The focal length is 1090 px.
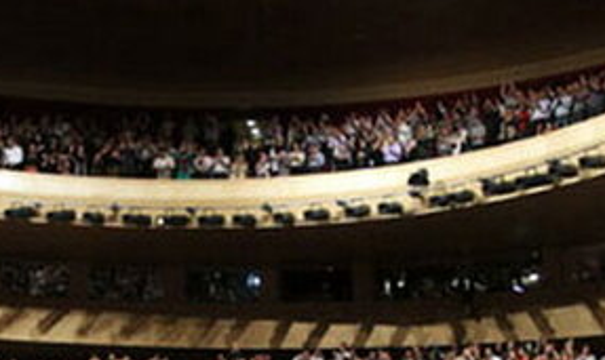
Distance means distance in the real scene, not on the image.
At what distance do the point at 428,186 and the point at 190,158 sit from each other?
5.17 m

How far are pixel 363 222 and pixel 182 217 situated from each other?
344 centimetres

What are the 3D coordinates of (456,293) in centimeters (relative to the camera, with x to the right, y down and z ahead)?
(293, 219, 2108)

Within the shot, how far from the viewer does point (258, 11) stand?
2167cm

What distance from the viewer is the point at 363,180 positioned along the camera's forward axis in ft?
66.8

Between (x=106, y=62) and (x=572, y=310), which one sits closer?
(x=572, y=310)

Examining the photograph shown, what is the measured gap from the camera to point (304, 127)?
2397 cm

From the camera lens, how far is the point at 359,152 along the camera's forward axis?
2084 centimetres

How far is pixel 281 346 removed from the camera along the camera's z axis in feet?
71.3

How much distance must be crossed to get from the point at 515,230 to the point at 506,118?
1956mm

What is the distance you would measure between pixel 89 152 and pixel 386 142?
20.5 feet

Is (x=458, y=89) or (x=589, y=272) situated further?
(x=458, y=89)

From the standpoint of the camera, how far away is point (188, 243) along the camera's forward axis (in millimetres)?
21218

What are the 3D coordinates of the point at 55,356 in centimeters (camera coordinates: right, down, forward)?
(-502, 360, 2174)

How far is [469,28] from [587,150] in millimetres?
5698

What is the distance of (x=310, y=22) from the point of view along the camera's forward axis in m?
22.1

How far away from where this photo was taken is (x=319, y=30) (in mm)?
22408

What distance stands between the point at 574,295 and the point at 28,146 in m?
10.9

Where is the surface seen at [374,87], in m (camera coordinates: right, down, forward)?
(1.55, -2.01, 24.35)

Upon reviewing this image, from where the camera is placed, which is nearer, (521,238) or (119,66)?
(521,238)

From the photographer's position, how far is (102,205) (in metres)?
20.8
